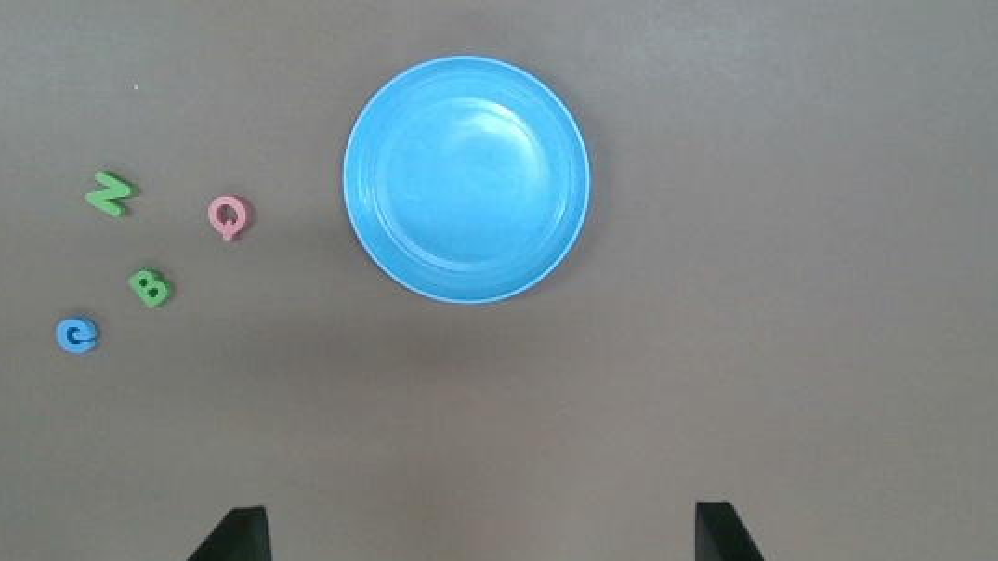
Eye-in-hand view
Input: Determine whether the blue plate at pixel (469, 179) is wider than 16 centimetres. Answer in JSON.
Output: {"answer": true}
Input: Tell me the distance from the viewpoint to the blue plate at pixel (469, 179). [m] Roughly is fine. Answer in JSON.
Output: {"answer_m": 0.60}
